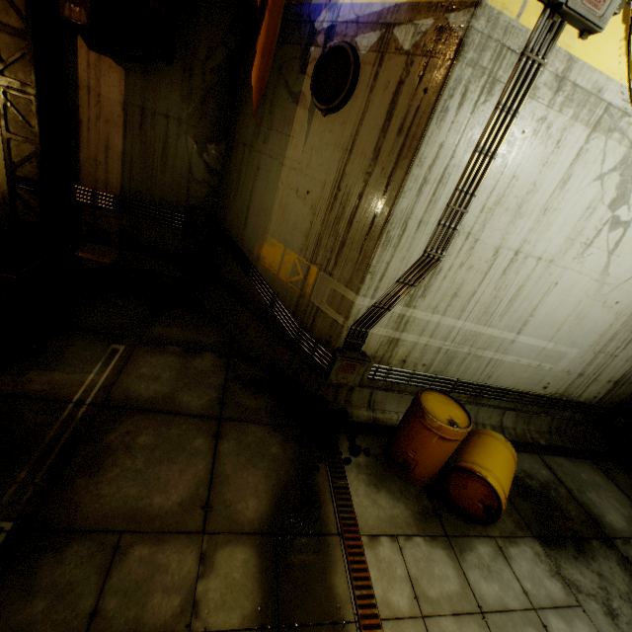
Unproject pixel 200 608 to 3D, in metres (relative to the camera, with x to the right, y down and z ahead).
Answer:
(-0.99, 2.53, 2.73)

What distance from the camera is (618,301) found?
5344 mm

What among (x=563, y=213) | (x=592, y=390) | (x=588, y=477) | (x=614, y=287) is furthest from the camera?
(x=592, y=390)

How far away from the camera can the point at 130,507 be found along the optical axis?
3.22m

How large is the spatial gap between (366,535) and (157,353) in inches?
160

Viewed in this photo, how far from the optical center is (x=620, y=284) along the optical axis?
5.16 m

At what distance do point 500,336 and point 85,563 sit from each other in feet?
19.8

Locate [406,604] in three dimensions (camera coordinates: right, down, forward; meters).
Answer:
(0.93, 2.96, 3.24)

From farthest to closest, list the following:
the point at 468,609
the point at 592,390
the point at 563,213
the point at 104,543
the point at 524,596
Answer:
the point at 592,390 > the point at 563,213 > the point at 524,596 > the point at 468,609 > the point at 104,543

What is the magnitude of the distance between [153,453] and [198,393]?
113 cm

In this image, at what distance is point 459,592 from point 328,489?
1755 mm

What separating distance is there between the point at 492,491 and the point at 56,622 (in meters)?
4.52

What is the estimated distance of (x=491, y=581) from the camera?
12.2 feet

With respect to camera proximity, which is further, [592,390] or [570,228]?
[592,390]

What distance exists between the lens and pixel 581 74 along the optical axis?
11.6ft

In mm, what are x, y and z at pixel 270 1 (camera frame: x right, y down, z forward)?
(-554, -3797, 3814)

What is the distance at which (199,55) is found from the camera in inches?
222

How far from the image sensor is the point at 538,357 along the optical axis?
5754mm

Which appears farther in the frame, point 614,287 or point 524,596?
point 614,287

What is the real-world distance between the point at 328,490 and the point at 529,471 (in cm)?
399

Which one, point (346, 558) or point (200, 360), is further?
point (200, 360)

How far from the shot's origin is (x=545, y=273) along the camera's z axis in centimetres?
484

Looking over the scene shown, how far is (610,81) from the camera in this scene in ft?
11.9
